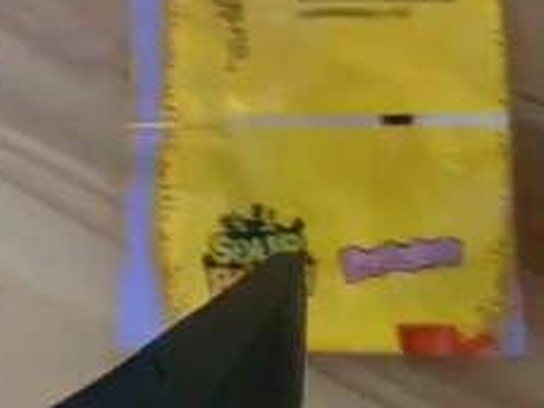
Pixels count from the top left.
**The spot at x=230, y=313 or the yellow packet located at x=330, y=175: which one is farther away from the camera?**
The yellow packet located at x=330, y=175.

**Find the real distance, not the image one, between the spot at x=299, y=194 and the spot at x=230, y=313. Roughly is fine.**
3 inches.

**Check: the spot at x=53, y=34 nearer than 11 inches to camera? Return a boolean.**
True

